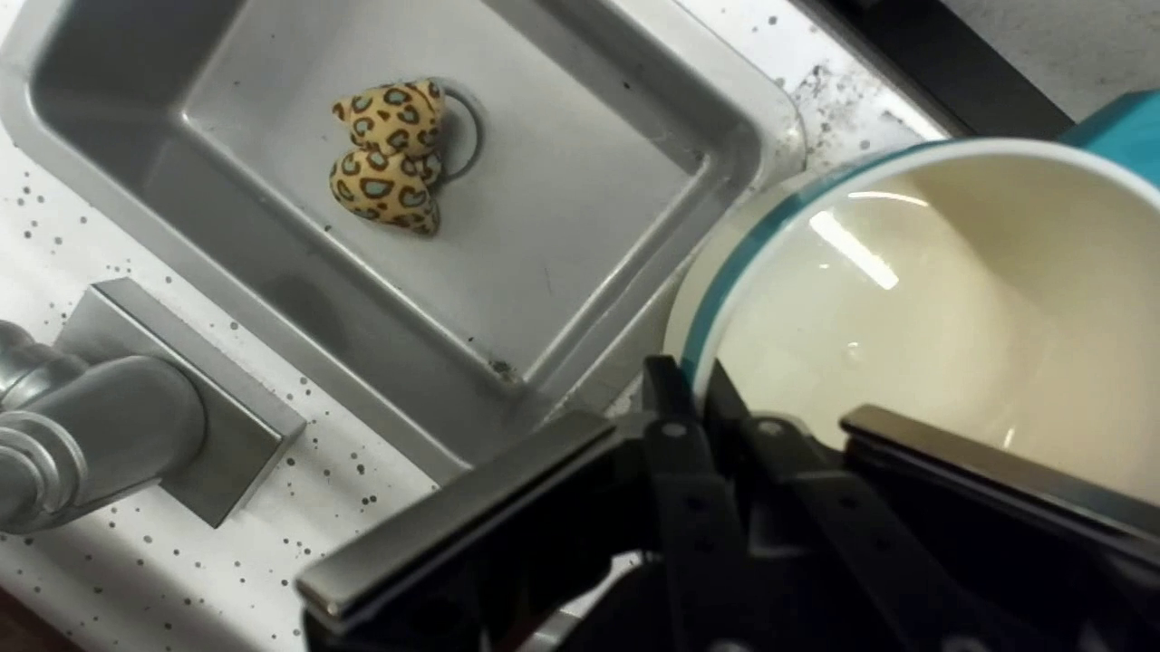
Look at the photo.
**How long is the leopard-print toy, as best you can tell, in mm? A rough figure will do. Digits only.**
60

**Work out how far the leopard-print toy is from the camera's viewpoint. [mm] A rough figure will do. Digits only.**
287

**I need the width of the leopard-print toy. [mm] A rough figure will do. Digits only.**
41

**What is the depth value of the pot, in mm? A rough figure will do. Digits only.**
203

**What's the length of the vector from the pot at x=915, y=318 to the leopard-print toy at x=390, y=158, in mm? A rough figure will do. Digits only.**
214

